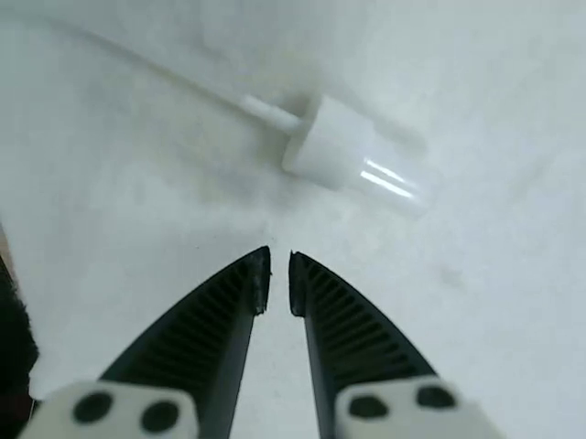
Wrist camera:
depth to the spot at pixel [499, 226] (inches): 5.8
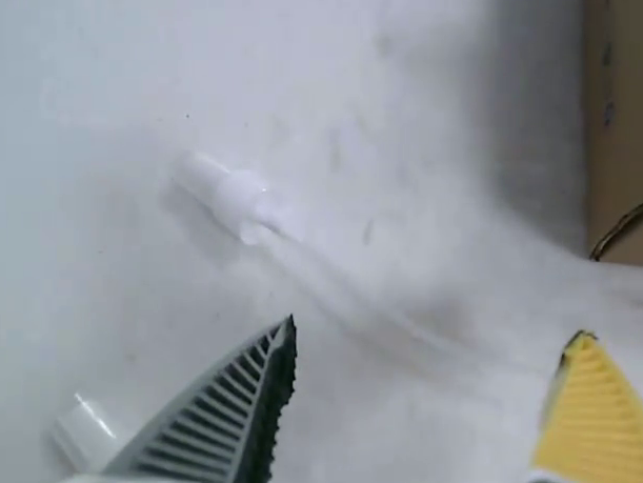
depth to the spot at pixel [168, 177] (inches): 7.6
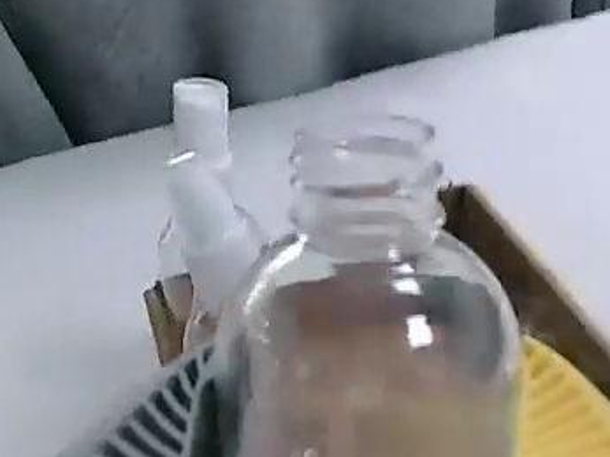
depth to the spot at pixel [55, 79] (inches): 17.9
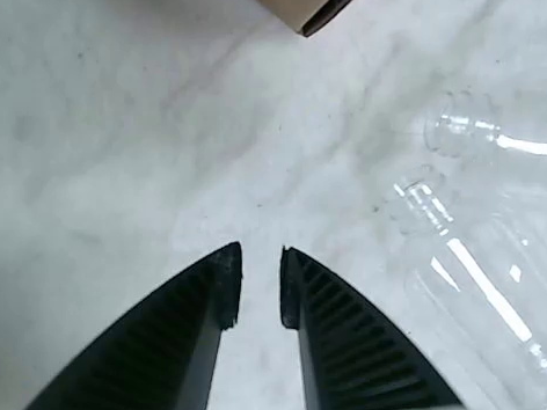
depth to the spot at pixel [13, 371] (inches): 6.5
